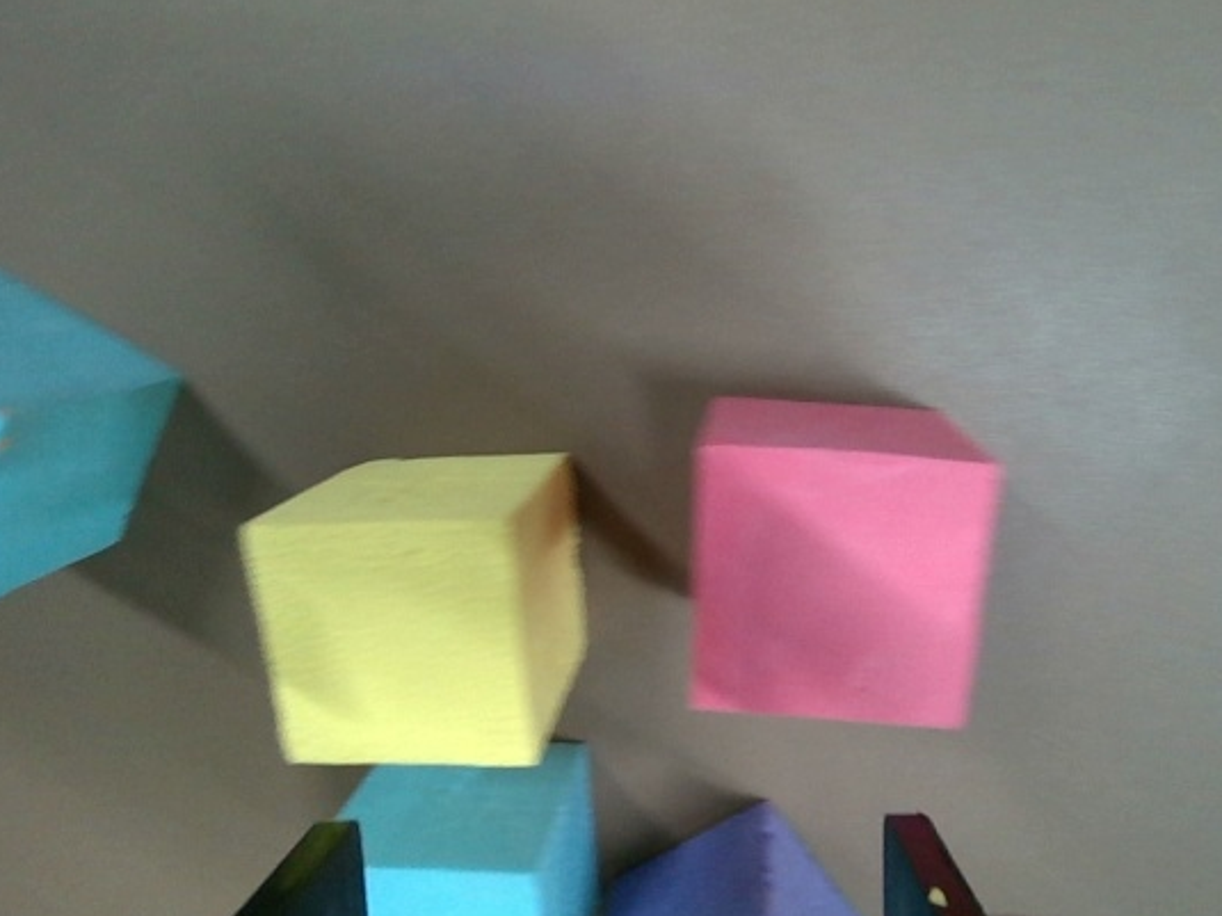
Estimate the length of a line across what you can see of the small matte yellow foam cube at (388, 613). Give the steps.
Physical span ≈ 8.1 cm
Opposite edges: (259, 618), (583, 607)
Apparent span = √((583 − 259)² + (618 − 607)²) = 324 px
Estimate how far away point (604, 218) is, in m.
0.221
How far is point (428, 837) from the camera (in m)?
0.227
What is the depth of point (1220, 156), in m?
0.204
